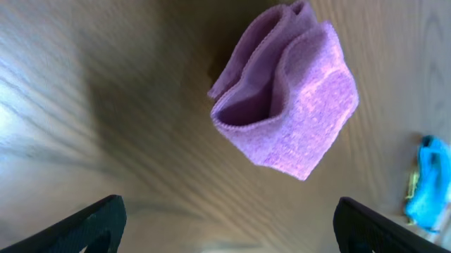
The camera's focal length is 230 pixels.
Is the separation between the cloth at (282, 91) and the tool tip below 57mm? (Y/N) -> N
